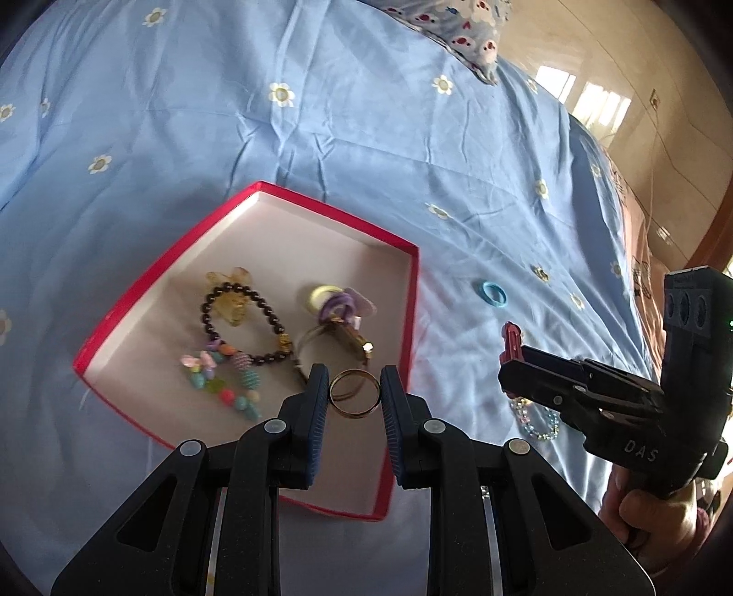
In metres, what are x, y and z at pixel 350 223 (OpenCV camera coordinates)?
(-0.003, -0.093, 0.325)

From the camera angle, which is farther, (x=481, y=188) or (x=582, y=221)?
(x=582, y=221)

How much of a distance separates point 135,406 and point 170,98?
1.518ft

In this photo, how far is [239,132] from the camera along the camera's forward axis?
363 mm

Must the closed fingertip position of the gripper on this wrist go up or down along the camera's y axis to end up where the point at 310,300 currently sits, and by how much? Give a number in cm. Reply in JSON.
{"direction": "up", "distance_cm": 3.5}

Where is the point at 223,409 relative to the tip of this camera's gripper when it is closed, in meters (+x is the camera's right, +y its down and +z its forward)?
(-0.084, 0.035, 0.030)

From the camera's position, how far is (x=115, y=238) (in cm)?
22.6

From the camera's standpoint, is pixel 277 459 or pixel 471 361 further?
pixel 471 361

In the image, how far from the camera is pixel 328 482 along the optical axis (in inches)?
6.00

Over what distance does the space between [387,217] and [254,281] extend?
208 mm

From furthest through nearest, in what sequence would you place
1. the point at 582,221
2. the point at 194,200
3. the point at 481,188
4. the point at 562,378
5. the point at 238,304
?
the point at 582,221
the point at 481,188
the point at 194,200
the point at 238,304
the point at 562,378

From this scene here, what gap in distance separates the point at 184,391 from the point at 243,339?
0.061 m

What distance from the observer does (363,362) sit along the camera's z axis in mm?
218

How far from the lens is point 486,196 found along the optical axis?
0.497 metres

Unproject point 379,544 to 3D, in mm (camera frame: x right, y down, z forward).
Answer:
(16, 154, 129)

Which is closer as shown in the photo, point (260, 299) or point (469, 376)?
point (260, 299)

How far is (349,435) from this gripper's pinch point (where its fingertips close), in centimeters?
7.5

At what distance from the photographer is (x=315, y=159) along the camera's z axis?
0.416m

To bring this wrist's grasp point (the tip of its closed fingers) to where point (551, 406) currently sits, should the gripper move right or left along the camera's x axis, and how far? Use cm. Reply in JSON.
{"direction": "right", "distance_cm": 10.7}

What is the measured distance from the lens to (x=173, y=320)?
0.187 m

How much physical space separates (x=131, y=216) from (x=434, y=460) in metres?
0.378

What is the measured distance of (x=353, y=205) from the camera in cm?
36.2

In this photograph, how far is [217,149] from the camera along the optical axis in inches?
14.00

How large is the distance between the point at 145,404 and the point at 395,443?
16.2 cm

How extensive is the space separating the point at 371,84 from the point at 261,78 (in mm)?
198

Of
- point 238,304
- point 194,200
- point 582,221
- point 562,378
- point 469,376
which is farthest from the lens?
point 582,221

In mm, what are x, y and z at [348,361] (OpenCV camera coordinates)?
(-3, 47, 219)
